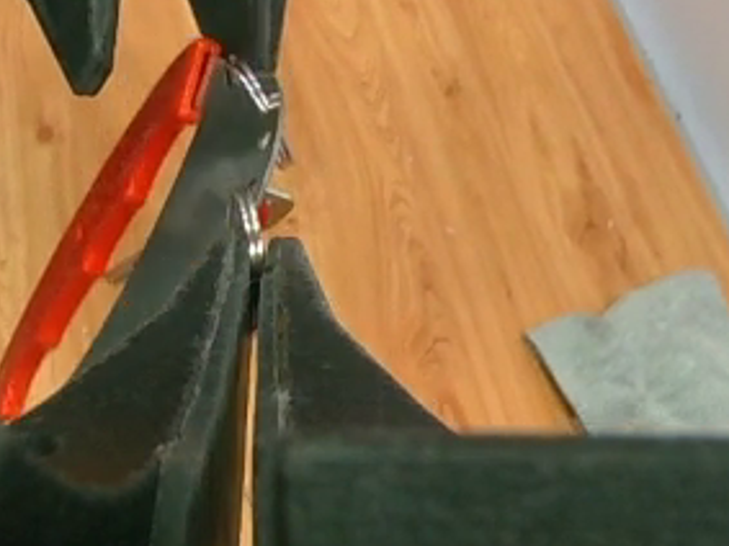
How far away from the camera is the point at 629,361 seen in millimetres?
744

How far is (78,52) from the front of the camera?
190 millimetres

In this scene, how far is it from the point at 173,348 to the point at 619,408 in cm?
66.3

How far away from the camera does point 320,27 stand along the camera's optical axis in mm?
806

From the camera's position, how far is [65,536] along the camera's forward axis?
0.045 m

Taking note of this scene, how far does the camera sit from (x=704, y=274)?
81.6 centimetres

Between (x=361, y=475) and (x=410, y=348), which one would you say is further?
(x=410, y=348)

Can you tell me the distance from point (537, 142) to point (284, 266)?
74.8cm

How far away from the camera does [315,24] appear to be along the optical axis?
0.805m

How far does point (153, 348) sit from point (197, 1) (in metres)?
0.143

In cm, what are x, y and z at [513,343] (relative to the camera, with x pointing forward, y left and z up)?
(73.5, -10.5, -4.8)

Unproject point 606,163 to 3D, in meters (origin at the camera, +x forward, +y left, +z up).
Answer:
(0.878, -0.209, 0.096)

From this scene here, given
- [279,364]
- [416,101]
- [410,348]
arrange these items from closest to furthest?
[279,364] < [410,348] < [416,101]

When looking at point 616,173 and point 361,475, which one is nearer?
point 361,475

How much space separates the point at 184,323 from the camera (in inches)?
4.20

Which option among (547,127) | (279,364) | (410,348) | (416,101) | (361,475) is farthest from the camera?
(547,127)

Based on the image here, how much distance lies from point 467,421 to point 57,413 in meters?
0.616

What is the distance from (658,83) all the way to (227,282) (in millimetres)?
922

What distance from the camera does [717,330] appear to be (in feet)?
2.624

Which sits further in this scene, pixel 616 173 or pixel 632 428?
pixel 616 173

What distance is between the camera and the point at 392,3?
2.824ft

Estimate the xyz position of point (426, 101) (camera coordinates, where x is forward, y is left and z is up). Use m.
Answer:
(0.818, -0.050, 0.141)

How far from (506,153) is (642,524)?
0.811 meters
